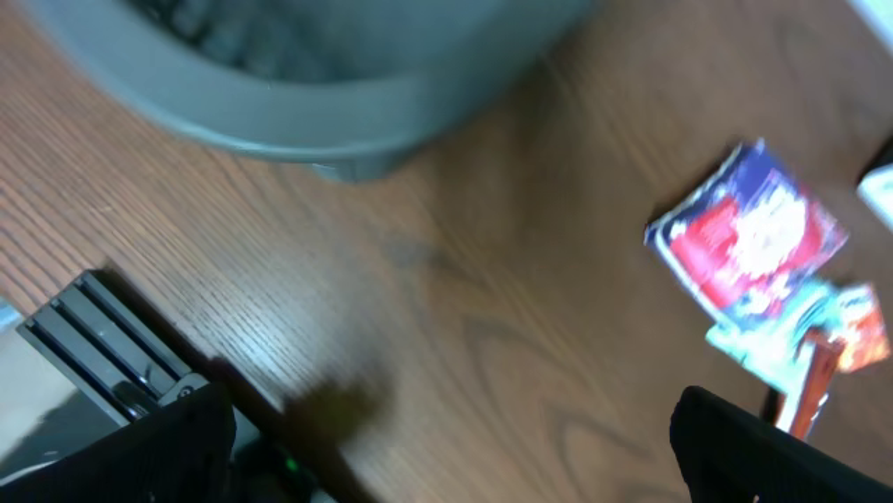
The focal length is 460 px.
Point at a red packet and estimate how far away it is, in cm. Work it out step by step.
Position in the image: (863, 334)
Opposite edges: (855, 287), (865, 364)
Apparent size = √((865 − 855)² + (364 − 287)²) = 78 px
Real size ≈ 7.5 cm
Depth = focal length × real size ÷ apparent size = 460 × 7.5 ÷ 78 = 44.2 cm
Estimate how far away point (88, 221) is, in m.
0.350
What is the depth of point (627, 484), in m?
0.409
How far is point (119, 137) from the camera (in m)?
0.358
